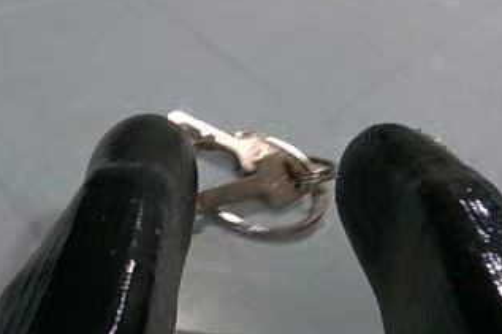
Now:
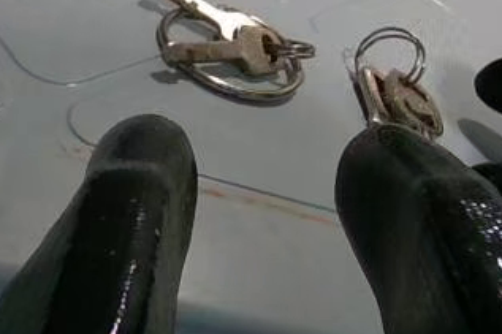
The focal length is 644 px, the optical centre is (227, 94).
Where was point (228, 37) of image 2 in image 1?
[249, 167]
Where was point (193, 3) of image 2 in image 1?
[211, 136]
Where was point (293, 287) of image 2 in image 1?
out of view
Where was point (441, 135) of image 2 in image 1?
hidden
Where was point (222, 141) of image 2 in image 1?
[255, 291]
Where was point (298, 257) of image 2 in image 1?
out of view
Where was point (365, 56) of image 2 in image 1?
hidden
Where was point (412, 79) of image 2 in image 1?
hidden
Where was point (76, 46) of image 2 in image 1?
hidden
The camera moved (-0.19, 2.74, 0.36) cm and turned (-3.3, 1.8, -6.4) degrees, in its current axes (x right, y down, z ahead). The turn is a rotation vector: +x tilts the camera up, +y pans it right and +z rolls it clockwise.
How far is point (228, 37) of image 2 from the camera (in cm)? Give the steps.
Match in image 1: (249, 167)
Lens distortion: small
Corrected for the turn = (249, 167) rotated by (3.3, -1.8, 6.4) degrees = (223, 131)
Parallax in y = 131 - 37 = 94 px
Pixels from centre = 131 - 94 = 37 px
Depth = (focal length · move down - pixels from centre · move ahead) / parallax = (644 · 2.74 - 37 · 0.36) / 94 = (1764.56 - 13.32) / 94 = 1751.24 / 94 = 18.6 cm
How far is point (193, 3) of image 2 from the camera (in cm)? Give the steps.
Match in image 1: (211, 136)
Lens distortion: small
Corrected for the turn = (211, 136) rotated by (3.3, -1.8, 6.4) degrees = (188, 96)
Parallax in y = 96 - 3 = 93 px
Pixels from centre = 96 - 94 = 2 px
Depth = (focal length · move down - pixels from centre · move ahead) / parallax = (644 · 2.74 - 2 · 0.36) / 93 = (1764.56 - 0.72) / 93 = 1763.84 / 93 = 19.0 cm
